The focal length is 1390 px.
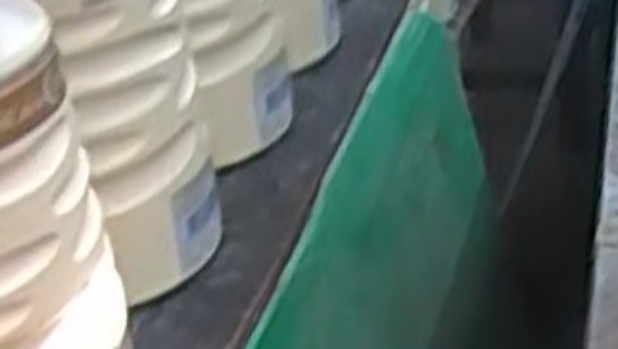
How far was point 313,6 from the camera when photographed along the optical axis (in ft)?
2.50

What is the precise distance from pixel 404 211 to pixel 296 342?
16.5 cm

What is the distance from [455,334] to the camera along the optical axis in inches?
44.01

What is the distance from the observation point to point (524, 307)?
3.711 ft

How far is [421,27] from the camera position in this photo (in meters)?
0.83

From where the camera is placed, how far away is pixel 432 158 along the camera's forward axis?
0.83m

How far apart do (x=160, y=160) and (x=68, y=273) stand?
0.341 feet

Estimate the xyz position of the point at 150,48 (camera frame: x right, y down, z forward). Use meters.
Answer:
(-0.065, -0.052, 0.575)

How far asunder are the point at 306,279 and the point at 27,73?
234mm

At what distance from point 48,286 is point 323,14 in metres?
0.32

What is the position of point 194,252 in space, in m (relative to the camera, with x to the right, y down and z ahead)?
(-0.052, 0.035, 0.638)

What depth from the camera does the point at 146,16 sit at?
1.846ft

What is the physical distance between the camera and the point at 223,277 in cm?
64.3

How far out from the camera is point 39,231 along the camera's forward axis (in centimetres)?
48.2

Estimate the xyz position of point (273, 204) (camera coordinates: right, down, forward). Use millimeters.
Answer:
(-17, 15, 694)

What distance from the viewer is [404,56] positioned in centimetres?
81.4

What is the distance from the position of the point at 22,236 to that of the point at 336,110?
0.31 metres

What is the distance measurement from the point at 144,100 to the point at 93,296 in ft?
0.32
